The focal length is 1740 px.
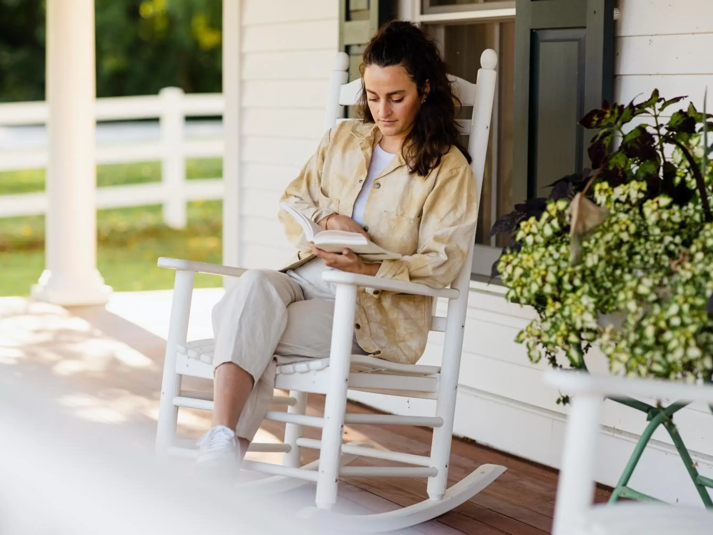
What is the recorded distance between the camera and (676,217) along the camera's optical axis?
3359 millimetres

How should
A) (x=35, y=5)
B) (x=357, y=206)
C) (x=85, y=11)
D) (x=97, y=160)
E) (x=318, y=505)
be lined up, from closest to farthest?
(x=318, y=505) < (x=357, y=206) < (x=85, y=11) < (x=97, y=160) < (x=35, y=5)

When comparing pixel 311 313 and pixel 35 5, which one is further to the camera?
pixel 35 5

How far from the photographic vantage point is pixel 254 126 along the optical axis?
820cm

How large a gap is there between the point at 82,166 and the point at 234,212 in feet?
6.20

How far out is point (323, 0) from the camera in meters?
7.24

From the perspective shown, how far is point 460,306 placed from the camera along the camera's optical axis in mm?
4725

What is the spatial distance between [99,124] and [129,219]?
9.95m

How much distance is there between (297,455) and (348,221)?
84 centimetres

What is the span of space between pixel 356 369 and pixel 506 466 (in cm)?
120

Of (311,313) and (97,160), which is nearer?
(311,313)

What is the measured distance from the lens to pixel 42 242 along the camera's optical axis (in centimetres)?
1632

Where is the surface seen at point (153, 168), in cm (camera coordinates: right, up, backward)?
(-276, 135, -2363)

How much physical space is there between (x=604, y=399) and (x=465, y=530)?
75 centimetres

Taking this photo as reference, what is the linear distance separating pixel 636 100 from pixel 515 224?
1.29 m

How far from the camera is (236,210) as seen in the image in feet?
27.7

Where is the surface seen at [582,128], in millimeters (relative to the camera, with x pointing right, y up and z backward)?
(667, 410, -5130)

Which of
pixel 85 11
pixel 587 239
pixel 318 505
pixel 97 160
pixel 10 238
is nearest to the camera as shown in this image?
pixel 587 239

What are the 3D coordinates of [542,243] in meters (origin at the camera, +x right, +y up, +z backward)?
(0.37, 0.05, -3.49)

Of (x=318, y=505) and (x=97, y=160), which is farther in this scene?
(x=97, y=160)

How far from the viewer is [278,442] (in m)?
5.96

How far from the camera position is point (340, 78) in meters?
5.35

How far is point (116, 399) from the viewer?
6.79 metres
